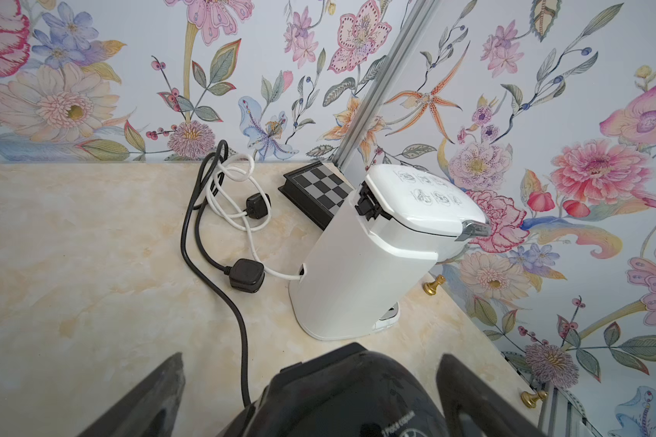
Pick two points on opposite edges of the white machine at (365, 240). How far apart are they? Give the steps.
Real span ≈ 13.1 cm
Edge pixels: (338, 211), (410, 288)
Span in the image = sqrt((410 - 338)^2 + (288 - 211)^2) = 105 px
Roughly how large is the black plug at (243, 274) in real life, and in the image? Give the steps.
Real span ≈ 5.4 cm
Edge pixels: (226, 269), (263, 280)
Span in the image = sqrt((263 - 226)^2 + (280 - 269)^2) = 39 px
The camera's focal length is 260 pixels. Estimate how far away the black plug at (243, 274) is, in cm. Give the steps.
Distance from the camera = focal length * real span / span in the image = 260 * 5.4 / 39 = 36.0 cm
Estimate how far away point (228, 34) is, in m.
0.434
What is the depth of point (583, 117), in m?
0.469
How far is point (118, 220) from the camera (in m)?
0.369
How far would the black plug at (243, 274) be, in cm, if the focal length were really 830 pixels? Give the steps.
Distance from the camera = focal length * real span / span in the image = 830 * 5.4 / 39 = 114.9 cm
